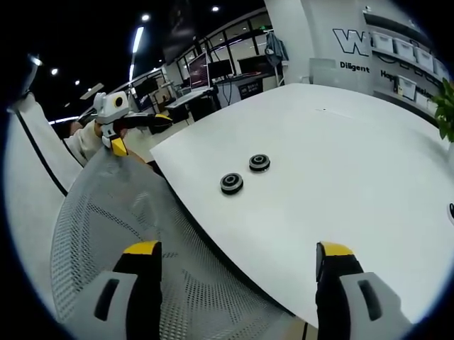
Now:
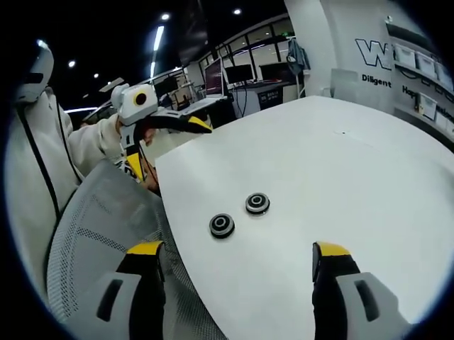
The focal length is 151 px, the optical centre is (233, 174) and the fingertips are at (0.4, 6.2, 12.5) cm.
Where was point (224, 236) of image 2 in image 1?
[234, 192]
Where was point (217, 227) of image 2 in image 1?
[227, 184]
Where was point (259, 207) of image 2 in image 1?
[261, 164]
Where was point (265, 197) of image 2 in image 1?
[266, 156]
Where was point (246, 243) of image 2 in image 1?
[254, 198]
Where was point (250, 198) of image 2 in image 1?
[252, 158]
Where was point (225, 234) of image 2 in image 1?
[235, 190]
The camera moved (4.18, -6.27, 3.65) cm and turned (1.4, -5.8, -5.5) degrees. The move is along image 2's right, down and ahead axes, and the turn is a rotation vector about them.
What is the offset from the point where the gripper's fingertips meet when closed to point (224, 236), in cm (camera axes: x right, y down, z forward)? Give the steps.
Same point in image 1: (234, 192)
Lens distortion: too large to triangulate
Depth by eye ≈ 23.2 cm
Right of the camera ≈ -1.5 cm
Down from the camera ≈ 10.3 cm
Offset = (right, down, depth) − fingertips = (-1.5, 10.3, 23.2) − (0.4, 6.2, 12.5) = (-1.9, 4.1, 10.7) cm
Between the fingers? no
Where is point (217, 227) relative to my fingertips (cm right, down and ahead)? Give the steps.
Same point in image 1: (227, 184)
Lens distortion: too large to triangulate
Depth by eye ≈ 23.4 cm
Right of the camera ≈ -2.6 cm
Down from the camera ≈ 8.8 cm
Offset = (right, down, depth) − fingertips = (-2.6, 8.8, 23.4) − (0.4, 6.2, 12.5) = (-3.0, 2.6, 10.9) cm
Between the fingers? no
